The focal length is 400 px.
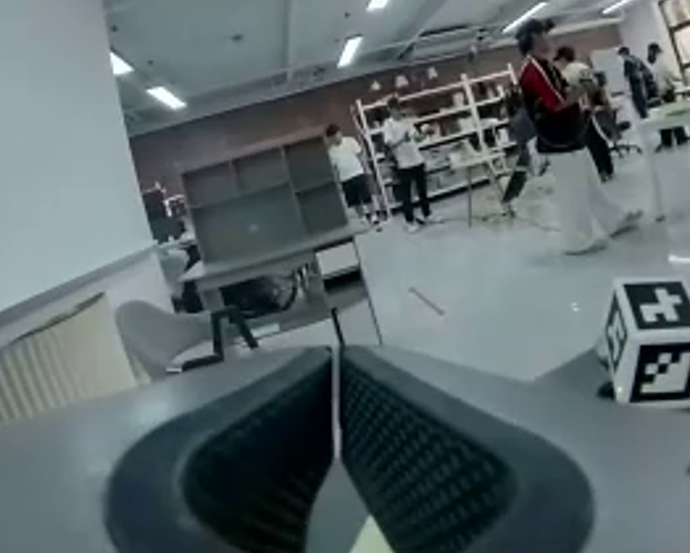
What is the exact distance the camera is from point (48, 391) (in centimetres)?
35.8

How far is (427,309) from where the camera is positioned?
8.969ft

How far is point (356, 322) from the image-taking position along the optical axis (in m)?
2.312

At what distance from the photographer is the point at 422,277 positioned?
10.653ft

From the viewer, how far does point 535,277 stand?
265.1 centimetres

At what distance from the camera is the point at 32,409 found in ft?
1.117

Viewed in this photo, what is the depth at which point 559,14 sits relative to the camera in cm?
377.3

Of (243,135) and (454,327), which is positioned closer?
(454,327)

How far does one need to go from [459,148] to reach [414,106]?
71.5 cm

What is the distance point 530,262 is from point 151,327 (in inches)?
101.32

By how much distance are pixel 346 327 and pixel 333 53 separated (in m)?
3.381

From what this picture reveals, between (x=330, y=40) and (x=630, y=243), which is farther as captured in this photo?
(x=330, y=40)

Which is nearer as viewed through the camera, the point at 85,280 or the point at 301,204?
the point at 85,280

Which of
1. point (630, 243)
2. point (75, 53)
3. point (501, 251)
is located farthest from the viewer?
point (501, 251)

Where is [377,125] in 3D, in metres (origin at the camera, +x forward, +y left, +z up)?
(4.218, -0.387, 1.681)

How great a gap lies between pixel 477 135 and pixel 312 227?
2926mm

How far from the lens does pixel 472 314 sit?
8.128 ft

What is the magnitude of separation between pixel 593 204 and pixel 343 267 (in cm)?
194.7

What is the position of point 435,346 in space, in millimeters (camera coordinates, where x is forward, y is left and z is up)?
(2307, -508, -404)

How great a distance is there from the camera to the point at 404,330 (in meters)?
2.572

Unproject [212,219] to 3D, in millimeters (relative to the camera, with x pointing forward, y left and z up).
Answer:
(2286, 793, 313)

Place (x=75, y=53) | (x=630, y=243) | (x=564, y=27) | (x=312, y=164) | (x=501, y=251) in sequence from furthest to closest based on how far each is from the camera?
(x=564, y=27) → (x=501, y=251) → (x=630, y=243) → (x=312, y=164) → (x=75, y=53)

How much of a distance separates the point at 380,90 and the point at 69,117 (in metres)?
3.560
